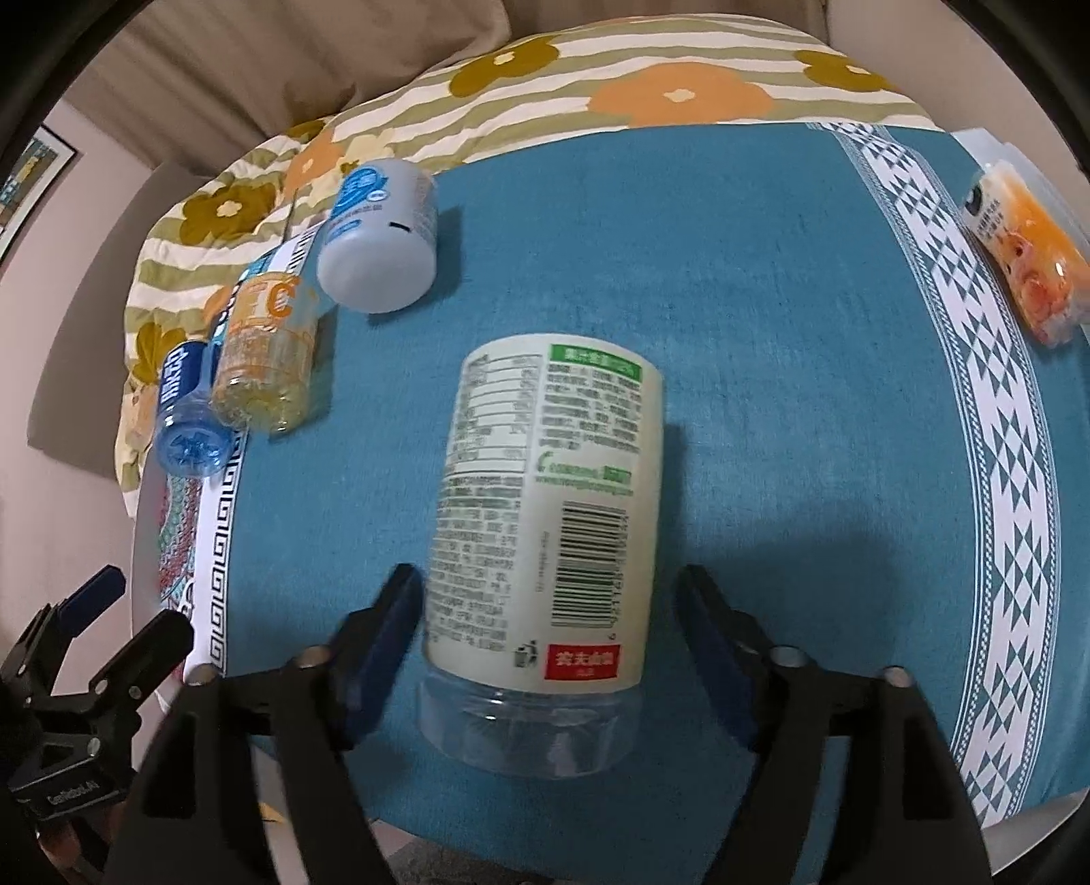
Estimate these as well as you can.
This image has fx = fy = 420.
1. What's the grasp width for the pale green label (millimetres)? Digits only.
53
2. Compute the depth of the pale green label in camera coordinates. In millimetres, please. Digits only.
87
